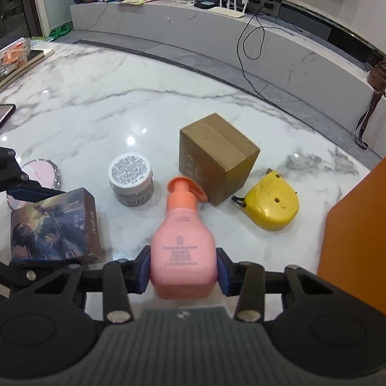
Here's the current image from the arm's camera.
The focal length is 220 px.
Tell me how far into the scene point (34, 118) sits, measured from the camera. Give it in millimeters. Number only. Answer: 271
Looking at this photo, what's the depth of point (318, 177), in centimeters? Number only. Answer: 24.9
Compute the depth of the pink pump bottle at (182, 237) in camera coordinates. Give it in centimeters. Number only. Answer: 13.2
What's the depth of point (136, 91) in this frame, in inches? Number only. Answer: 12.1
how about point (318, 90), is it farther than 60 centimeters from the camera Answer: yes
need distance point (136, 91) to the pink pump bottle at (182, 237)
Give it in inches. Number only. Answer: 10.4
